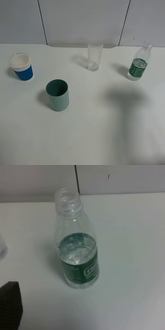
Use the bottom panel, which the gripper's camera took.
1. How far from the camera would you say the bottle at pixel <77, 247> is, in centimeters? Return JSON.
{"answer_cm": 27.6}
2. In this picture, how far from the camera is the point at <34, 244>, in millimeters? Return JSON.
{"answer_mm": 428}
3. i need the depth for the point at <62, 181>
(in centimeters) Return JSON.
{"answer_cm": 49.3}
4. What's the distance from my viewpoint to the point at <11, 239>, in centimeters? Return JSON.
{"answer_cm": 44.4}
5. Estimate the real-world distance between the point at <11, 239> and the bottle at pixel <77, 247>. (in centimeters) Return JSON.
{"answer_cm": 22.0}
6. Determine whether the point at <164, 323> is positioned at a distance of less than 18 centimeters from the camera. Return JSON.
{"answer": false}
